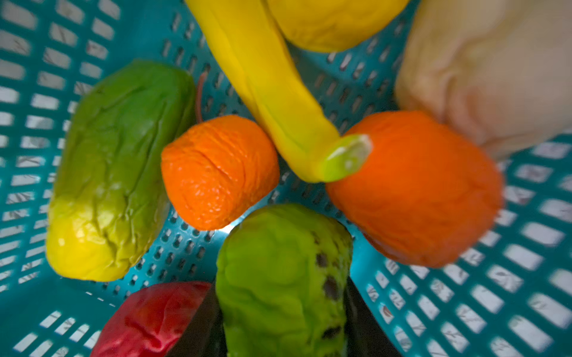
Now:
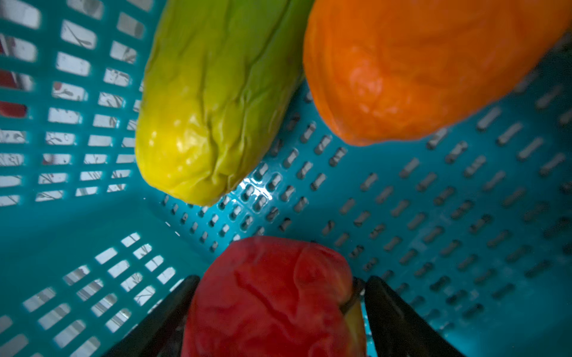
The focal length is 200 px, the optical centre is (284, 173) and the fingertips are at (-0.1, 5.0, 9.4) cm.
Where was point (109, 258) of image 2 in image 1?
[29, 343]
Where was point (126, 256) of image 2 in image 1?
[47, 336]
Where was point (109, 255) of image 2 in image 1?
[30, 340]
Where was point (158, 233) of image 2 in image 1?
[80, 304]
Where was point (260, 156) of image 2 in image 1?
[155, 234]
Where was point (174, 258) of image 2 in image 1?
[100, 321]
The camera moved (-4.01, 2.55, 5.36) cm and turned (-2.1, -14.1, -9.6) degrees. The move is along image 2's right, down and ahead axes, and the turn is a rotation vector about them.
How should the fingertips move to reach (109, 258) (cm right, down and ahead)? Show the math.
Match in image 1: (29, 343)
Lens distortion: small
With the camera's turn undone = (29, 343) rotated by (2.1, 14.1, 9.6) degrees = (116, 265)
Parallax in x = 116 − 109 = 7 px, too small to triangulate
Estimated depth ≈ 11.8 cm
Right of the camera ≈ -10.3 cm
Down from the camera ≈ 4.7 cm
Offset = (right, down, depth) − fingertips = (-10.3, 4.7, 11.8) − (-0.1, 5.0, 9.4) = (-10.2, -0.3, 2.4) cm
Is that point where the fingertips would close? no
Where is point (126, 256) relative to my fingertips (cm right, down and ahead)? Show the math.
Match in image 1: (47, 336)
Lens distortion: small
With the camera's turn undone = (47, 336) rotated by (2.1, 14.1, 9.6) degrees = (127, 263)
Parallax in y = 263 − 256 = 7 px, too small to triangulate
Estimated depth ≈ 11.8 cm
Right of the camera ≈ -9.3 cm
Down from the camera ≈ 4.6 cm
Offset = (right, down, depth) − fingertips = (-9.3, 4.6, 11.8) − (-0.1, 5.0, 9.4) = (-9.2, -0.4, 2.4) cm
Is that point where the fingertips would close? no
